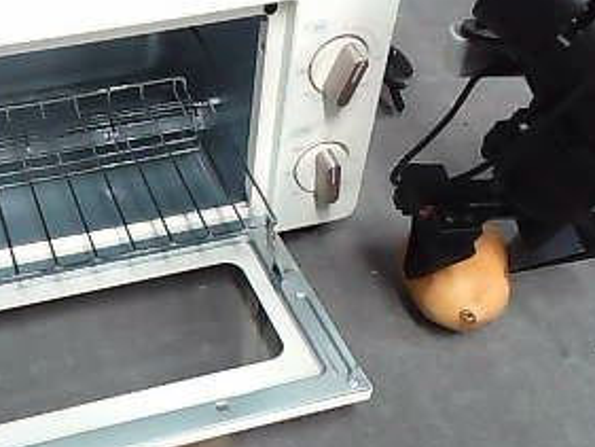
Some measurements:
Input: What's the depth to point 365,9? Tell me briefly.
Output: Depth: 54.8 cm.
Input: From the camera's point of view, is point 94,206 more than 84 cm away? Reply YES or NO.
Output: NO
Input: how far behind point 189,407, depth-wise, is point 15,77? Tell me briefly.
Output: 18.3 cm farther.
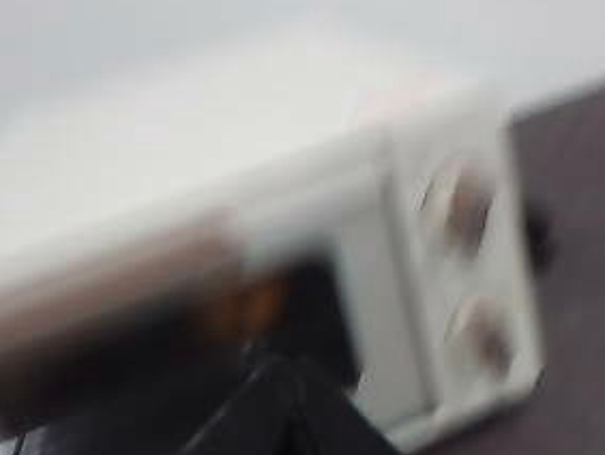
Input: What's the depth to point 127,177? Tell me briefly.
Output: Depth: 43.1 cm.
Input: From the camera's point of view, is point 350,67 more than 30 cm away? Reply YES or NO.
Output: YES
Input: how far behind point 307,200, depth-wise, is point 518,363? Tell me briefly.
Output: 8.6 cm farther.
